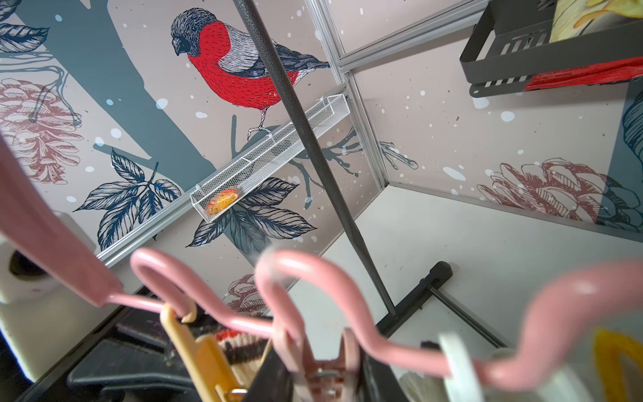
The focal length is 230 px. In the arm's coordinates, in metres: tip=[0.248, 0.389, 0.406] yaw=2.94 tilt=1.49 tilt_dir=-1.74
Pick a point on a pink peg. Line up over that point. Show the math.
Pink peg: pixel (312, 362)
Spot straight below the gripper: below the picture
Gap right in the picture ~ 0.002 m
Gap up in the picture ~ -0.018 m, after correcting for the viewing angle (in raw pixels, the point is above the landing spot)
Picture right, in the arm's axes = (cos(yaw), sin(yaw)) = (cos(2.94), sin(2.94)) = (-0.980, 0.200)
Picture up, in the arm's axes = (-sin(yaw), cos(yaw)) = (-0.200, -0.980)
Move = gap right * picture right + gap up * picture up = 0.002 * (-0.980, 0.200) + (-0.018) * (-0.200, -0.980) = (0.002, 0.018) m
Target = tip + move = (0.248, 0.389) + (0.002, 0.018) = (0.250, 0.407) m
Length of the move = sqrt(0.002**2 + 0.018**2) = 0.018 m
Lined up already (within 0.02 m)? 0.018 < 0.02, so yes
